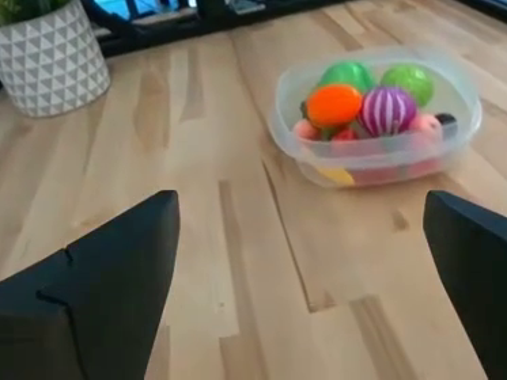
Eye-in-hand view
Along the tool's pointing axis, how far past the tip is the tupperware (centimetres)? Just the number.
19.2
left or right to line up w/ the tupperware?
right
